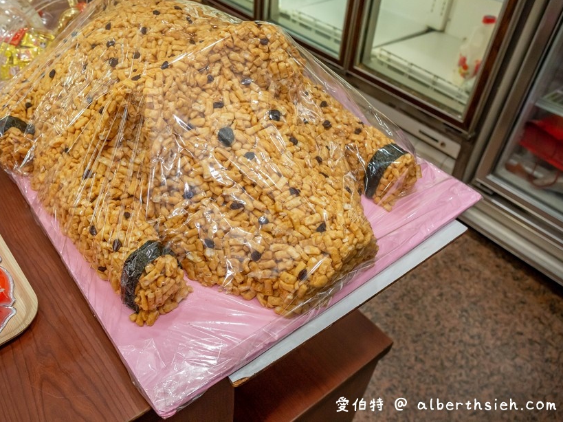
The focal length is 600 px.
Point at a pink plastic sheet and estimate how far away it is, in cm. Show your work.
Location: (227, 316)
Edge pixels: (115, 344), (477, 200)
Apparent span = √((477 - 115)² + (344 - 200)²) = 390 px
Physical span ≈ 53.2 cm
Depth = focal length × physical span / apparent span = 600 × 53.2 / 390 = 81.8 cm
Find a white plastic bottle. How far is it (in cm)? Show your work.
Location: (474, 49)
Edge pixels: (458, 82), (490, 15)
Apparent span = √((490 - 458)² + (82 - 15)²) = 74 px
Physical span ≈ 20.0 cm
Depth = focal length × physical span / apparent span = 600 × 20.0 / 74 = 162.2 cm
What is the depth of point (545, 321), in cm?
142.6
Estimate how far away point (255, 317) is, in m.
0.817
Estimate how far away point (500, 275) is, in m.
1.535
